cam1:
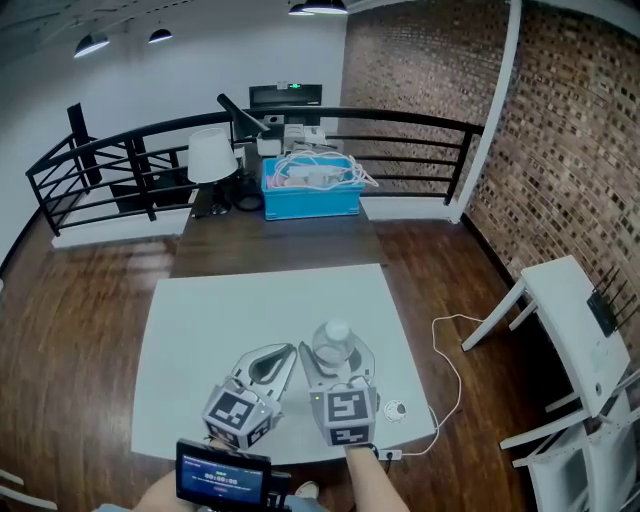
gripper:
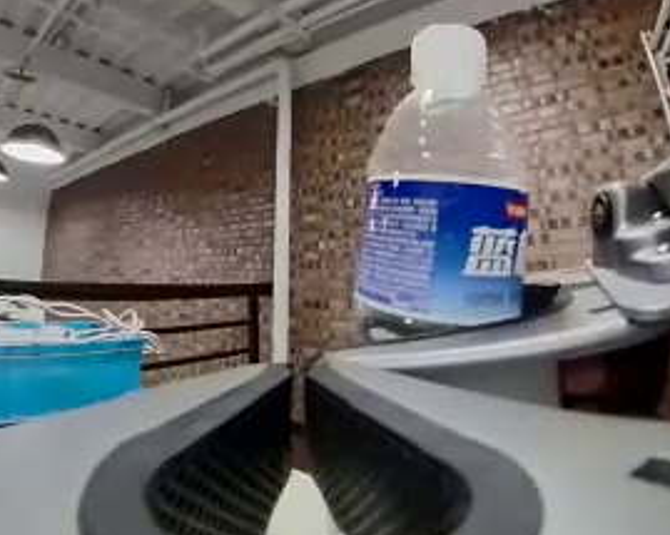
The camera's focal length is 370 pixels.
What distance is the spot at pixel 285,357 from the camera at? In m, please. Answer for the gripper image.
Looks like 2.18m.
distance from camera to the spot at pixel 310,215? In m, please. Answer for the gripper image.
Around 2.29m.
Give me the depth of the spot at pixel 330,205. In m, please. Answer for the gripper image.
Close to 2.22m.
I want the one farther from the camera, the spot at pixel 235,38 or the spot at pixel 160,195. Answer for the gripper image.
The spot at pixel 160,195 is farther.
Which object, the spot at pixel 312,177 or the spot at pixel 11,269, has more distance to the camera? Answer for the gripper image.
That would be the spot at pixel 11,269.
